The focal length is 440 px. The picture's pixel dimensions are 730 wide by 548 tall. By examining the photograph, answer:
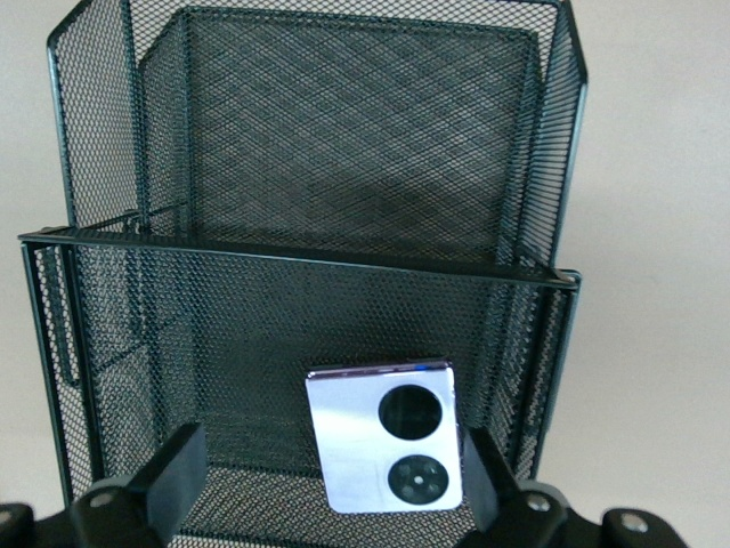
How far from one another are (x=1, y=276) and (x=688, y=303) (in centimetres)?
56.8

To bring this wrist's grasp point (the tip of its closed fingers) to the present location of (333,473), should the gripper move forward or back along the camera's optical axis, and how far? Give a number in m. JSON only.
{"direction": "forward", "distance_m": 0.072}

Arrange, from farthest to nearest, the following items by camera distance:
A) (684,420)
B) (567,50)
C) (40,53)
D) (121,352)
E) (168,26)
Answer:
(684,420)
(40,53)
(168,26)
(121,352)
(567,50)

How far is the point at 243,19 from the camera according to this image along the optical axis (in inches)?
12.03

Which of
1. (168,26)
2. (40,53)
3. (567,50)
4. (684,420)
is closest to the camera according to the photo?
(567,50)

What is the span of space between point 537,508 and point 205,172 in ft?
1.035

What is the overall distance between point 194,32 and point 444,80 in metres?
0.180

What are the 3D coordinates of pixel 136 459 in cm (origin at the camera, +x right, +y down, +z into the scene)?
(-15.6, 12.3, 29.4)

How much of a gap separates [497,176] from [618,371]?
0.633ft

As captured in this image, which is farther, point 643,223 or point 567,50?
point 643,223

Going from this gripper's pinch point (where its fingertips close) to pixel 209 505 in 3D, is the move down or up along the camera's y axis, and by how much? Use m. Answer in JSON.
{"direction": "down", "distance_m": 0.093}

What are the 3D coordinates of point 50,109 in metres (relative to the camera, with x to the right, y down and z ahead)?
(-0.242, -0.127, 0.333)

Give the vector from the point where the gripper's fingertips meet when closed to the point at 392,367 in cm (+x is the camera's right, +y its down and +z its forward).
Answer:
(2.3, -1.4, 5.6)

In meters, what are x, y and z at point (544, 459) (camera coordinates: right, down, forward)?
(0.157, 0.163, 0.389)

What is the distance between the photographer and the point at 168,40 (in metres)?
0.293

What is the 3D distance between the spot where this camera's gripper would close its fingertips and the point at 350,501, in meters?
0.098

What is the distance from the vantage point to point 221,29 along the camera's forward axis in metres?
0.308

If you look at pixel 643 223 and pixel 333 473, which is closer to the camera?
pixel 333 473

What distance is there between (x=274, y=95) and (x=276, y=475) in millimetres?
283

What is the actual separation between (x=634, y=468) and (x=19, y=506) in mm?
441

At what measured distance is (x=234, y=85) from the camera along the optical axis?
31.8 centimetres

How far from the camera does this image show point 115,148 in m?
0.250

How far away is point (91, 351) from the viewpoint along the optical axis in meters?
0.244

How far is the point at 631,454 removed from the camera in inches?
15.07

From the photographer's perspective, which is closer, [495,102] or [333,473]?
[333,473]

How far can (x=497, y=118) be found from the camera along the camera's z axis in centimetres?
31.2

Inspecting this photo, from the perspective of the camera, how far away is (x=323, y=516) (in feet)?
0.964
